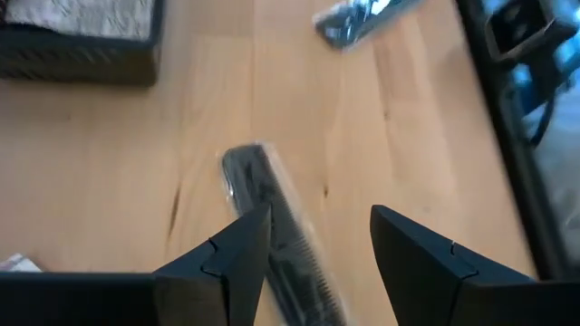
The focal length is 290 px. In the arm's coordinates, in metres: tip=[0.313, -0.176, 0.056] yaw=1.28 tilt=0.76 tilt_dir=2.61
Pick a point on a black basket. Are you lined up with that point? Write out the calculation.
Black basket: pixel (47, 55)
Going straight down, the gripper lands at: (285, 240)
Offset right in the picture ≈ -0.124 m
Offset up in the picture ≈ 0.078 m
Picture right, in the arm's axes = (cos(yaw), sin(yaw)) = (cos(1.28), sin(1.28)) = (0.287, 0.958)
Picture up, in the arm's axes = (-sin(yaw), cos(yaw)) = (-0.958, 0.287)
Move = offset right × picture right + offset up × picture up = -0.124 × (0.287, 0.958) + 0.078 × (-0.958, 0.287) = (-0.110, -0.096) m
Target = tip + move = (0.313, -0.176) + (-0.110, -0.096) = (0.203, -0.272) m
Length of the move = √((-0.110)² + (-0.096)²) = 0.146 m
Lined up (within 0.02 m)? 0.146 ≥ 0.02, so no
